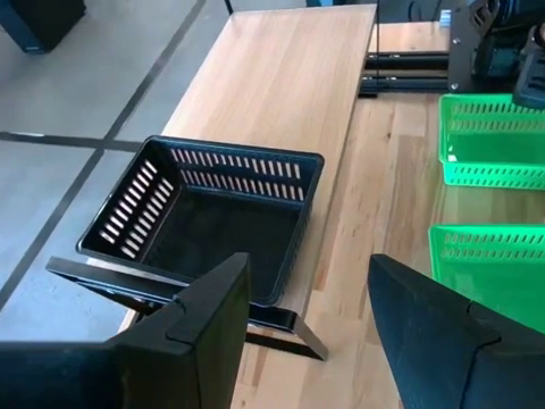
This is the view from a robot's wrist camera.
**Between the spot at pixel column 115, row 88 and the spot at pixel column 252, row 213, what's closest to the camera?**
the spot at pixel column 252, row 213

**What's the camera's distance to the spot at pixel column 269, row 184 (metres)?**
about 0.300 metres

**please estimate depth for the spot at pixel column 442, row 142
In metres, please.**
about 0.432 metres

**From the spot at pixel column 269, row 184, how far is the spot at pixel column 502, row 369 (metres)?**
about 0.253 metres

**how far away is the spot at pixel column 502, row 369 from the camera in this shot
In metres, please.**
about 0.053 metres

**What's the distance from my viewpoint to the spot at pixel column 299, row 308 (metres)?**
about 0.249 metres

